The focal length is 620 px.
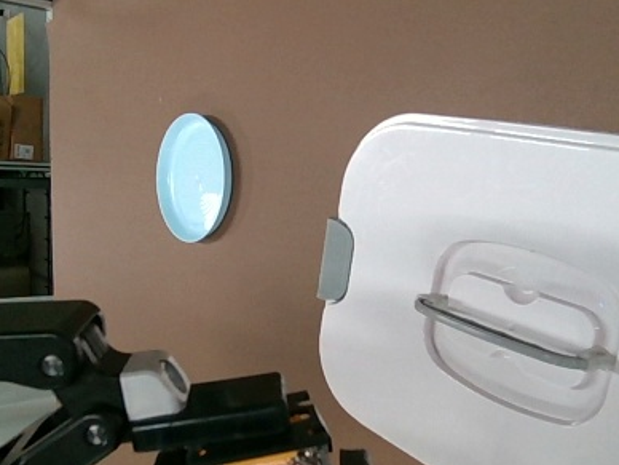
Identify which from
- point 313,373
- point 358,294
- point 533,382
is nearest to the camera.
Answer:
point 533,382

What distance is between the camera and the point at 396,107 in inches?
25.07

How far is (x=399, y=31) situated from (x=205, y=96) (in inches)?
14.16

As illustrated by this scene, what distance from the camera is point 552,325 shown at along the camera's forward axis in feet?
1.18

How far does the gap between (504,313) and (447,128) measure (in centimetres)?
12.5

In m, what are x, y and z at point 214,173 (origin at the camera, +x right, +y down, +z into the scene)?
(-0.131, -0.081, 0.859)

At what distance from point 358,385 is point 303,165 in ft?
1.12

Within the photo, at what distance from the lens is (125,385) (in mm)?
150

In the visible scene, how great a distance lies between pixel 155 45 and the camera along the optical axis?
1.00 meters

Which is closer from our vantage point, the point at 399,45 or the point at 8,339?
the point at 8,339

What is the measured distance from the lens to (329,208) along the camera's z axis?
71.4 centimetres

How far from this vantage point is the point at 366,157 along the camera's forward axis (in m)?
0.46

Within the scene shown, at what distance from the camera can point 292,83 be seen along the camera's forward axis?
2.475ft

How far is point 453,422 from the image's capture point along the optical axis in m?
0.41

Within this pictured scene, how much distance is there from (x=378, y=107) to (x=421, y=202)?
10.10 inches

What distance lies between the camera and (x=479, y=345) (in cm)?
39.4

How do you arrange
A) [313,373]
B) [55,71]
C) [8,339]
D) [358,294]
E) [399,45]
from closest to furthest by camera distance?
[8,339], [358,294], [399,45], [313,373], [55,71]

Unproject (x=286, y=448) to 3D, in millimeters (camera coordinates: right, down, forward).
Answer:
(-5, 50, 142)

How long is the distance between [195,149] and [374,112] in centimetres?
33.0

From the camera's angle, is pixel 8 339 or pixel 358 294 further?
pixel 358 294

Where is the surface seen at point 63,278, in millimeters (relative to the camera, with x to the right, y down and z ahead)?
(-538, 101, 1336)

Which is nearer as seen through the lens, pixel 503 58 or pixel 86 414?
pixel 86 414

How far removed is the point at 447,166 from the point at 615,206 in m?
0.11
